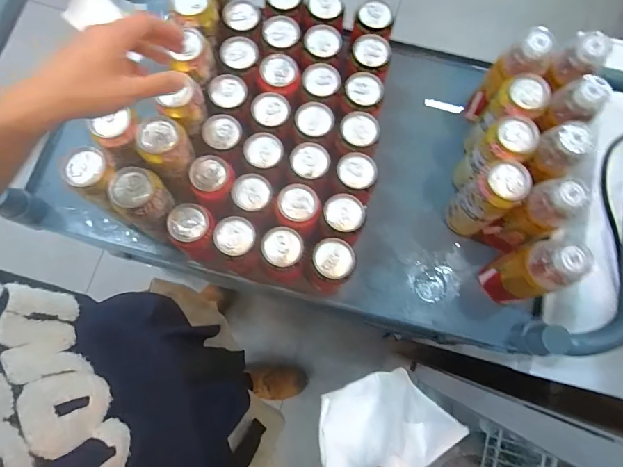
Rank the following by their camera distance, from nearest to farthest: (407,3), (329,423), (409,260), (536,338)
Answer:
1. (329,423)
2. (536,338)
3. (409,260)
4. (407,3)

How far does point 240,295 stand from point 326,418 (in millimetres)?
1057

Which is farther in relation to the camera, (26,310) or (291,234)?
(291,234)

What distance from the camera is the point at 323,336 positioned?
1341 millimetres

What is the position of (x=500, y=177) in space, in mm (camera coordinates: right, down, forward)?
(240, -71, 510)

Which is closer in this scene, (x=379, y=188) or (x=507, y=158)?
(x=507, y=158)

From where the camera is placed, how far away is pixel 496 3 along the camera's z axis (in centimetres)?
185.7

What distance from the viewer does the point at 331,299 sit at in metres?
0.638

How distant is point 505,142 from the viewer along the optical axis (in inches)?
20.72

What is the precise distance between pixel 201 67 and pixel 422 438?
0.526m

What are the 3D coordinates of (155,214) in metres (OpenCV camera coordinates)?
(-0.201, -0.025, 0.521)

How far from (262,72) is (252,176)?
16.7cm

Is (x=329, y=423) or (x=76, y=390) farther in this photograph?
(x=329, y=423)

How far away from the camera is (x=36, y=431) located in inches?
9.78

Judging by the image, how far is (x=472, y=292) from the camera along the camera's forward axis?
63.6cm

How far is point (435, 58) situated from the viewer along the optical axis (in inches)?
28.02

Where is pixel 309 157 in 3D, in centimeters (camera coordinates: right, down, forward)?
(-0.2, -10.8, 57.2)

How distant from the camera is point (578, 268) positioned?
0.463 metres

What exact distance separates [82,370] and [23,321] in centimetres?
5.7

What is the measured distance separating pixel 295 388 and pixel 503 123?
1089 millimetres

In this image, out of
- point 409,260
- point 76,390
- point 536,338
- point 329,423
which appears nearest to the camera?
point 76,390

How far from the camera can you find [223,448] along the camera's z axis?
505 millimetres

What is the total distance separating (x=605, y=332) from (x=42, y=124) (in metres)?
0.699
